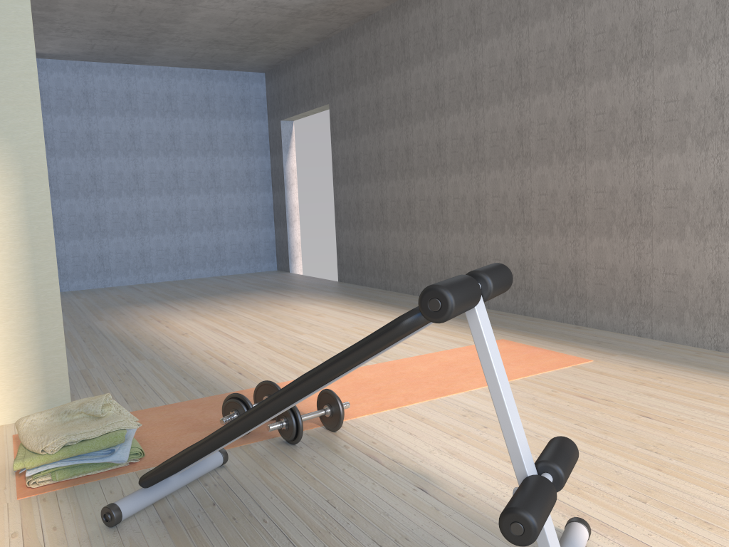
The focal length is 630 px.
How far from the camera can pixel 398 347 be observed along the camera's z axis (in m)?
3.99

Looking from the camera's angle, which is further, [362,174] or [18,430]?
[362,174]

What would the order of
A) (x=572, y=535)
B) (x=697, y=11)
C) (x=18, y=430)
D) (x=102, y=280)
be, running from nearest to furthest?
(x=572, y=535) → (x=18, y=430) → (x=697, y=11) → (x=102, y=280)

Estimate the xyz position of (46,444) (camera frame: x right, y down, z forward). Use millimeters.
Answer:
(-1084, 581, 2152)

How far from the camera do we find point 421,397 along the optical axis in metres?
2.96

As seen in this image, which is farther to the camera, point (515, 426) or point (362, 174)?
point (362, 174)

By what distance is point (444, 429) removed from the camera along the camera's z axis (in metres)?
2.54

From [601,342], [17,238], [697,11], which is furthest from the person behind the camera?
[601,342]

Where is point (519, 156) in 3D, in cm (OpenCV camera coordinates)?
(116, -88, 472)

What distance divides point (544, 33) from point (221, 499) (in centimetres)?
378

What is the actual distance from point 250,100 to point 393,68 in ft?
10.7

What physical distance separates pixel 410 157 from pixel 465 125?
847 mm

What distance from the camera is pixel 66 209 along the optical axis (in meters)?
7.67

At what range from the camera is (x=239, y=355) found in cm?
398

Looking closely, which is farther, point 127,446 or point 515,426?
point 127,446

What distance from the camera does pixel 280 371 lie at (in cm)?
354

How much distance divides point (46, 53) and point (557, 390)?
22.7 feet

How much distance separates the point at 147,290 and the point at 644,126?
5687mm

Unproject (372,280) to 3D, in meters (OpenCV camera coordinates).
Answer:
(0.09, 0.08, 6.77)

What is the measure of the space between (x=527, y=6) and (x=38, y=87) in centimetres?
330

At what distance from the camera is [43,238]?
113 inches

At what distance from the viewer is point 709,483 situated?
198cm

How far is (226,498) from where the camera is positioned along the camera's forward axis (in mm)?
2023
